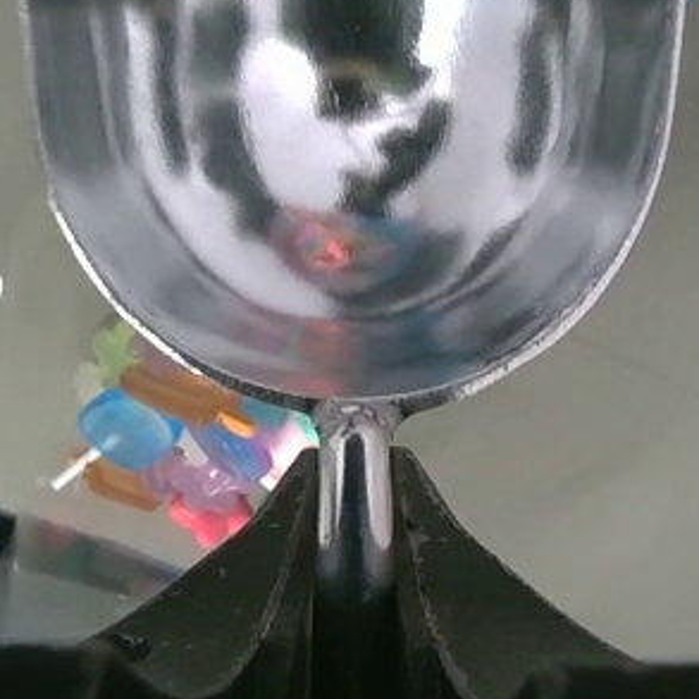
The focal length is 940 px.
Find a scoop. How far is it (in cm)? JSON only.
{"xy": [351, 3], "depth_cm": 9.6}
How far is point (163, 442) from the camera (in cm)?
22.1
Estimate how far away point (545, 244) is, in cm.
10.5
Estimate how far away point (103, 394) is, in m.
0.218
